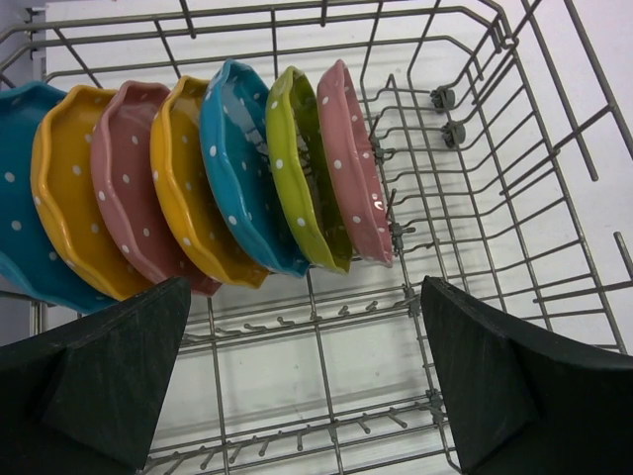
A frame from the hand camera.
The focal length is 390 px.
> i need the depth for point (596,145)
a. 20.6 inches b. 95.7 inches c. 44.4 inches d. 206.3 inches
a.
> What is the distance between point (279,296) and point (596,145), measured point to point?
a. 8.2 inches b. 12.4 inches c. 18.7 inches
c.
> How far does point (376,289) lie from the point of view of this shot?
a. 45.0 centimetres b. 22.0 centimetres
a.
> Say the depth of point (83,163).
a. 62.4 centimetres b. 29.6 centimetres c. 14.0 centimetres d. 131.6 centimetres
b.
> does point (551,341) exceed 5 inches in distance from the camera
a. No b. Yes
a.
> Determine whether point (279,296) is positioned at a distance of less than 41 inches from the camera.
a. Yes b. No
a.
